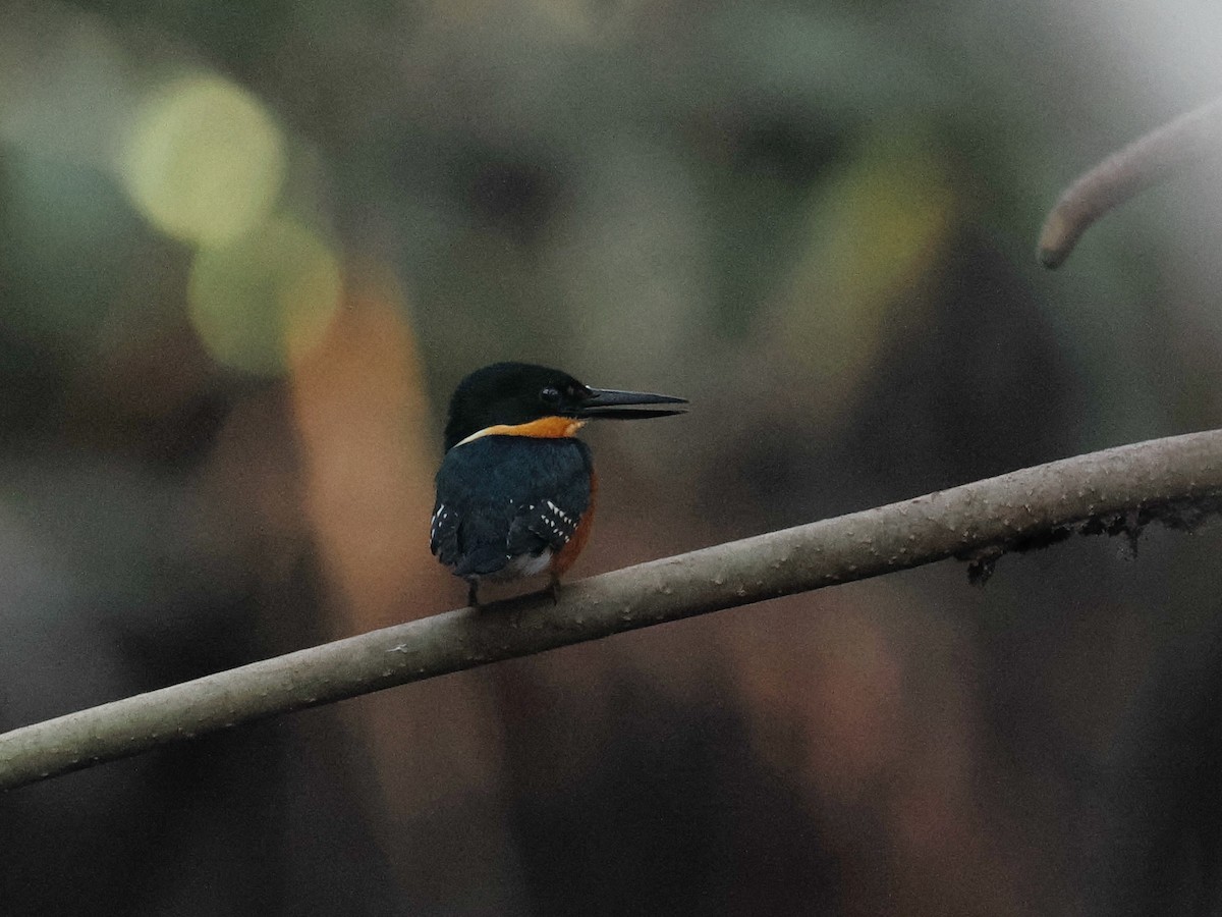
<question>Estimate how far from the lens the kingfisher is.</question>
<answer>53.8 cm.</answer>
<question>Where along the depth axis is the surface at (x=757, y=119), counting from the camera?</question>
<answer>66.8 cm.</answer>
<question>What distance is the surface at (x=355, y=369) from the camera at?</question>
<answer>65.4 cm.</answer>
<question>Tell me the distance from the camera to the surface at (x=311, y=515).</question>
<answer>64.9 cm.</answer>
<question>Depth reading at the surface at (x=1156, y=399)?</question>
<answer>61.5 cm.</answer>
